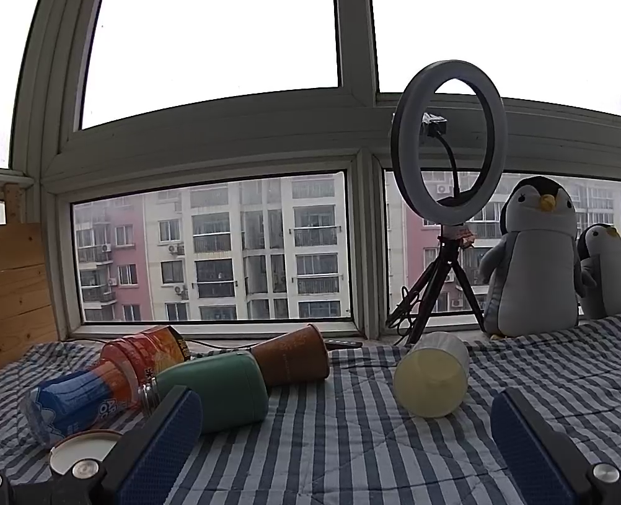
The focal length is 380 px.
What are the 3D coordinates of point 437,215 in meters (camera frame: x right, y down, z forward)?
(0.183, -0.055, 0.531)

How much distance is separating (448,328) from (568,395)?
347 mm

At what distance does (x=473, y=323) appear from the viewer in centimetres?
66.0

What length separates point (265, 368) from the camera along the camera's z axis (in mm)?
434

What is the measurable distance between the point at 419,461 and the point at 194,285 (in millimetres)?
608

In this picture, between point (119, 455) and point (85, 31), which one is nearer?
point (119, 455)

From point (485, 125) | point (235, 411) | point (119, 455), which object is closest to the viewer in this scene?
point (119, 455)

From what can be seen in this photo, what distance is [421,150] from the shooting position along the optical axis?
63.6cm

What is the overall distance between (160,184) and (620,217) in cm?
100.0

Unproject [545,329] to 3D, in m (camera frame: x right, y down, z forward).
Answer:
(0.388, 0.122, 0.538)

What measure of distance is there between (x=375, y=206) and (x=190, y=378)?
17.66 inches

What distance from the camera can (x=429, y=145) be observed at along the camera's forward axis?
0.629 metres

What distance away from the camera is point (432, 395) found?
0.336 m

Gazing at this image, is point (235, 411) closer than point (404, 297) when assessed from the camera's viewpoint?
Yes

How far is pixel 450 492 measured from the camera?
0.725ft

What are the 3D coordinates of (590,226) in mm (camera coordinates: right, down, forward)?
(554, -64, 613)

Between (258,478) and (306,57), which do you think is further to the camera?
(306,57)

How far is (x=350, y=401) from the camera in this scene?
1.316ft

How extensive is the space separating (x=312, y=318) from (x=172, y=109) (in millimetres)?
501

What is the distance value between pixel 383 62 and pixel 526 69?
12.31 inches

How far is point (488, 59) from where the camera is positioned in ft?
2.164

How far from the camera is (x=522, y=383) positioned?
0.379 meters

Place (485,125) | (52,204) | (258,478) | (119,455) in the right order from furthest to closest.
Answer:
1. (52,204)
2. (485,125)
3. (258,478)
4. (119,455)
